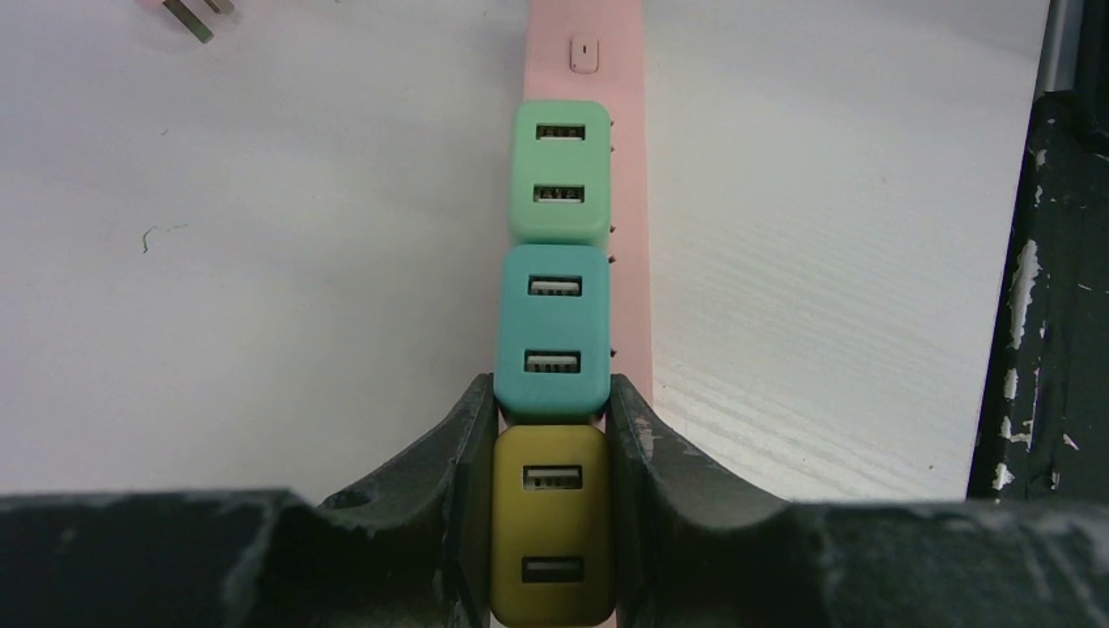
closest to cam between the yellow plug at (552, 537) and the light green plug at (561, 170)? the yellow plug
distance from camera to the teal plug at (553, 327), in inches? 5.0 inches
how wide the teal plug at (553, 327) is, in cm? 2.4 centimeters
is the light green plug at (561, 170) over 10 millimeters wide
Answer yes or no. yes
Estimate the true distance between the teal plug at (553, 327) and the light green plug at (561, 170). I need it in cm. 4.0 centimeters
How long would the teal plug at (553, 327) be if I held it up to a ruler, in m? 0.040 meters
